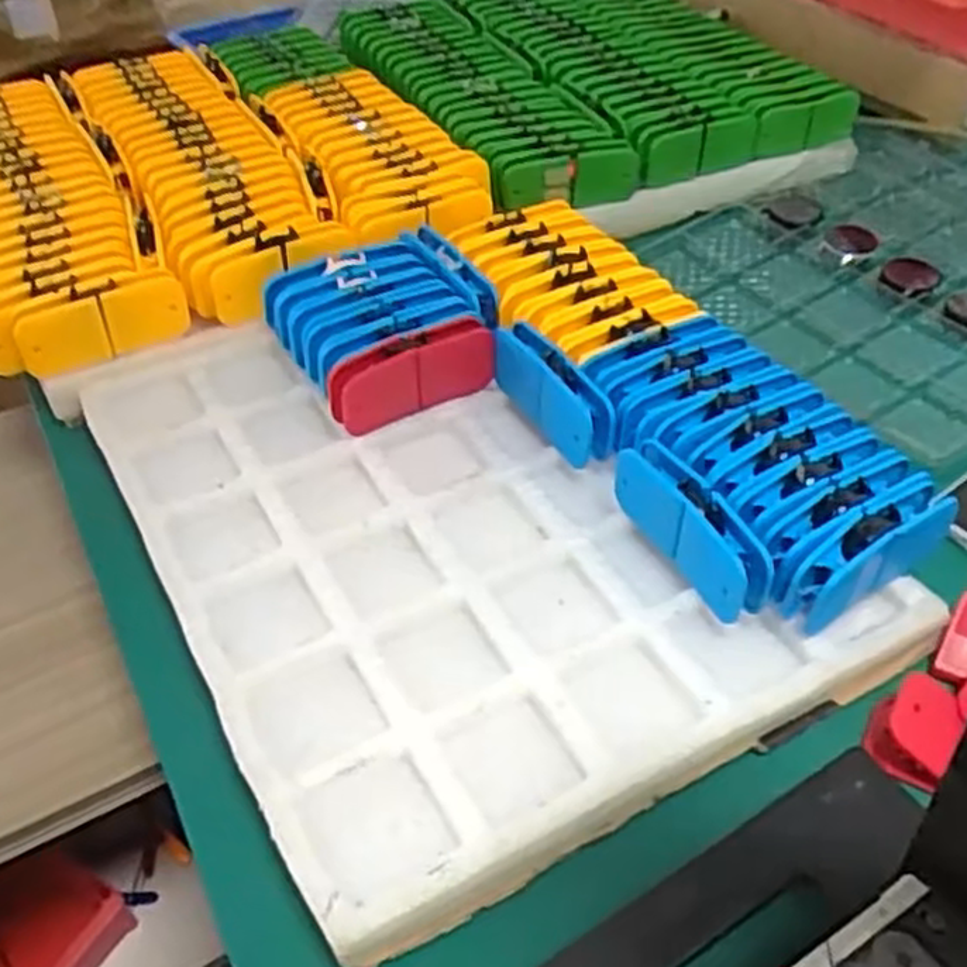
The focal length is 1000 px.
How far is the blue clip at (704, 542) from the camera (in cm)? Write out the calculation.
Edges: (622, 450), (762, 604)
Actual size ≈ 11.4 cm
Size in the image = √((762 - 622)² + (604 - 450)²) = 208 px
Depth = focal length × actual size / size in the image = 1000 × 11.4 / 208 = 54.8 cm
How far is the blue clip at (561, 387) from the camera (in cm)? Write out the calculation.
Edges: (494, 338), (610, 449)
Actual size ≈ 10.1 cm
Size in the image = √((610 - 494)² + (449 - 338)²) = 161 px
Depth = focal length × actual size / size in the image = 1000 × 10.1 / 161 = 62.7 cm
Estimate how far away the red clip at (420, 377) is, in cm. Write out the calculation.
Edges: (328, 406), (494, 342)
Actual size ≈ 11.3 cm
Size in the image = √((494 - 328)² + (406 - 342)²) = 178 px
Depth = focal length × actual size / size in the image = 1000 × 11.3 / 178 = 63.5 cm
